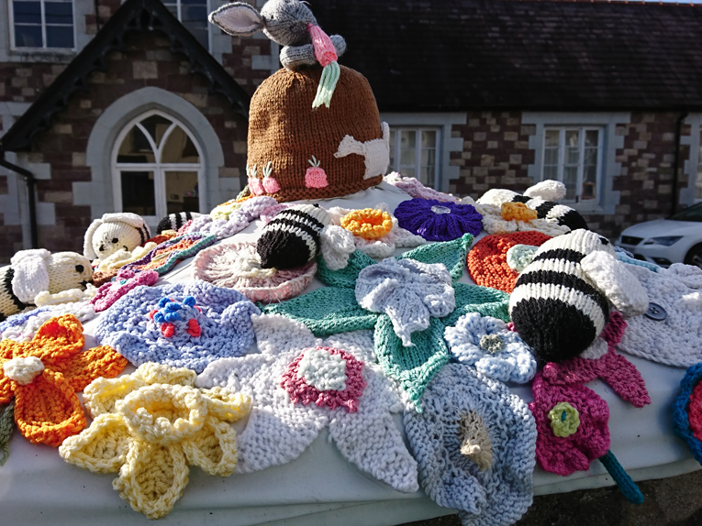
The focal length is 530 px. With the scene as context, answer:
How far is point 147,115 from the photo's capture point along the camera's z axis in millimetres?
7617

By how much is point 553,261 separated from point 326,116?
3.67 feet

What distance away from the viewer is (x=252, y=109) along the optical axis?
2386mm

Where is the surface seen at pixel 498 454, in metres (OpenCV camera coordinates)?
(0.41, 0.53, 1.50)

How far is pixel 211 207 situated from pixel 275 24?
19.3ft

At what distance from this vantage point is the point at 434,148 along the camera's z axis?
968 centimetres

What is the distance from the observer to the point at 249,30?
224 centimetres

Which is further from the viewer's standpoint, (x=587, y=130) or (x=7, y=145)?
(x=587, y=130)

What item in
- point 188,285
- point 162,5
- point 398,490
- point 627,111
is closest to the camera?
point 398,490

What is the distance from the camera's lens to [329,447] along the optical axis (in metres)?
1.43

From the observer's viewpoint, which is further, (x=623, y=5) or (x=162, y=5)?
(x=623, y=5)

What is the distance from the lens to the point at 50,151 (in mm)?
7394

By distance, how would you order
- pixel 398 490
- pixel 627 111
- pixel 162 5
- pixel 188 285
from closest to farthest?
pixel 398 490 → pixel 188 285 → pixel 162 5 → pixel 627 111

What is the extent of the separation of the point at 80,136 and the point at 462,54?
6.70 metres

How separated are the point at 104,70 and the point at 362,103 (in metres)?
6.14

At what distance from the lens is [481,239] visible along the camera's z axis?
7.07 feet

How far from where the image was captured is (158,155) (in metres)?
7.86

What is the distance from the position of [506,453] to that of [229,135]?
697 cm

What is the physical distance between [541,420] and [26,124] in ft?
25.8

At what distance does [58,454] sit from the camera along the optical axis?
131 cm

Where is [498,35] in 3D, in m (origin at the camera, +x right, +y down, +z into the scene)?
(2.83, -4.38, 10.29)

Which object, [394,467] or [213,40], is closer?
[394,467]

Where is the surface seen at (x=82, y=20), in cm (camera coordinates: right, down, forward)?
(-415, -375, 803)
